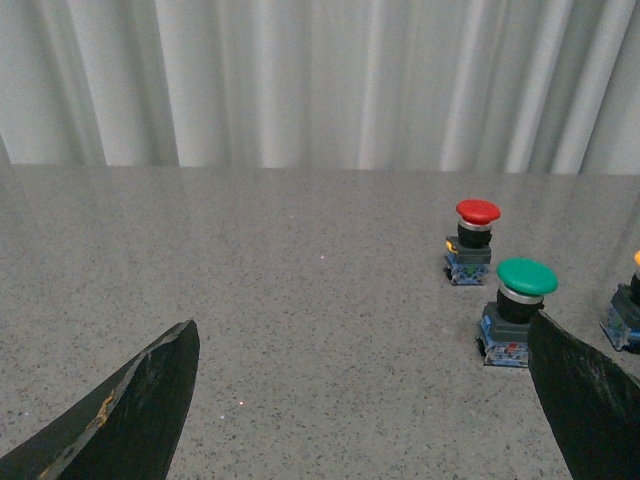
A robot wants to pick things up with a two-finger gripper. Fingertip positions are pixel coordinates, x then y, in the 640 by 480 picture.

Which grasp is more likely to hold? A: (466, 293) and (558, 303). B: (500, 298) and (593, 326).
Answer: A

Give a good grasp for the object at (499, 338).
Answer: [[473, 294], [563, 322]]

